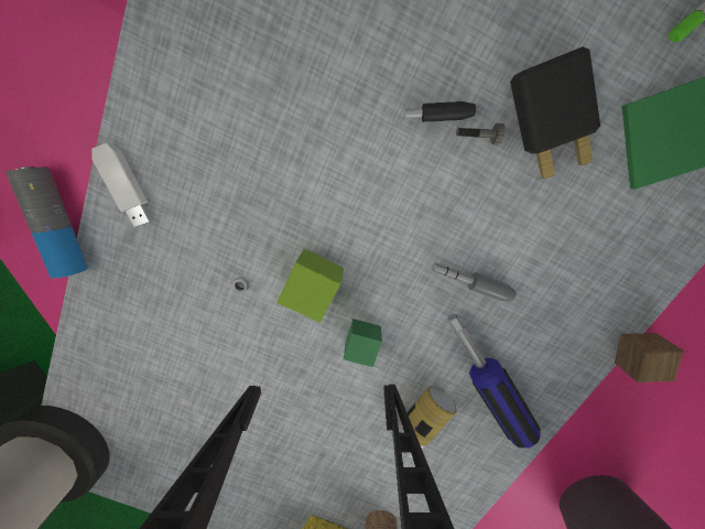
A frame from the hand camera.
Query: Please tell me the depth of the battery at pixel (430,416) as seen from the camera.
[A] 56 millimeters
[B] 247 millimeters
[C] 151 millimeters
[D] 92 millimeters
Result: [B] 247 millimeters
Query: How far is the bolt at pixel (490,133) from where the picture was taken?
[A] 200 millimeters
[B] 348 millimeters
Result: [A] 200 millimeters
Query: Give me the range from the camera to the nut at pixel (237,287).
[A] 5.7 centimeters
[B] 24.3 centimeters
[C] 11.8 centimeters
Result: [B] 24.3 centimeters
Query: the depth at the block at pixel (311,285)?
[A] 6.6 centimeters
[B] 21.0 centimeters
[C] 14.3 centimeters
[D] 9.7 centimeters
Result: [B] 21.0 centimeters
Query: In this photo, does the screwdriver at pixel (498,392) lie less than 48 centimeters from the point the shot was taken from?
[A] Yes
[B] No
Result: [A] Yes
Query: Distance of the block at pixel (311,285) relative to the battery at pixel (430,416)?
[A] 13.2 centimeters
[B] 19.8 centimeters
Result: [A] 13.2 centimeters
